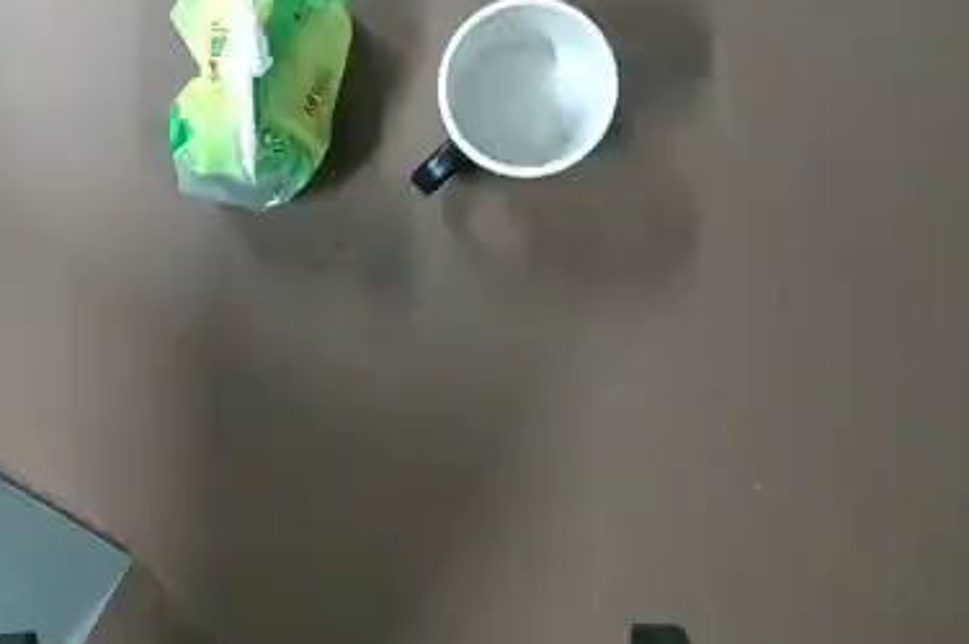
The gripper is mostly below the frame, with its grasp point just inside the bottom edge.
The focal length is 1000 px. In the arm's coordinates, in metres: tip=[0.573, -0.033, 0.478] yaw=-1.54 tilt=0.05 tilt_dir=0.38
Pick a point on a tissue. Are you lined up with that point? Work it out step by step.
Tissue: pixel (259, 81)
Going straight down, the gripper lands at: (403, 325)
Offset right in the image ≈ -0.075 m
Offset up in the image ≈ 0.141 m
Image right, in the arm's axes = (cos(yaw), sin(yaw)) = (cos(-1.54), sin(-1.54)) = (0.031, -1.000)
Image up, in the arm's axes = (-sin(yaw), cos(yaw)) = (1.000, 0.031)
Move = offset right × image right + offset up × image up = -0.075 × (0.031, -1.000) + 0.141 × (1.000, 0.031) = (0.139, 0.079) m
Target = tip + move = (0.573, -0.033) + (0.139, 0.079) = (0.712, 0.046) m
Distance to move = √(0.139² + 0.079²) = 0.160 m
Lined up (within 0.02 m)? 0.160 ≥ 0.02, so no
